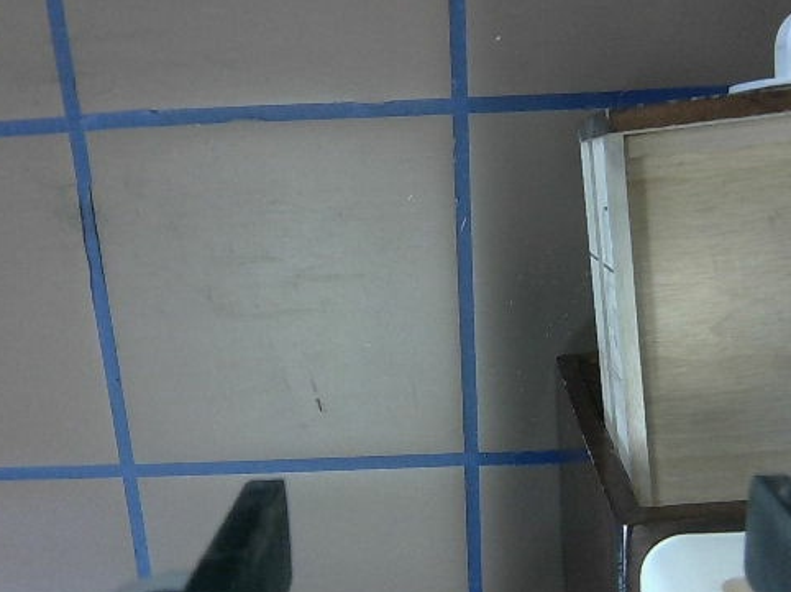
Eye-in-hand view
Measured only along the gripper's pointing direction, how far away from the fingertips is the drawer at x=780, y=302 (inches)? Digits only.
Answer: 8.6
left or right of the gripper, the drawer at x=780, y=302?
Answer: right
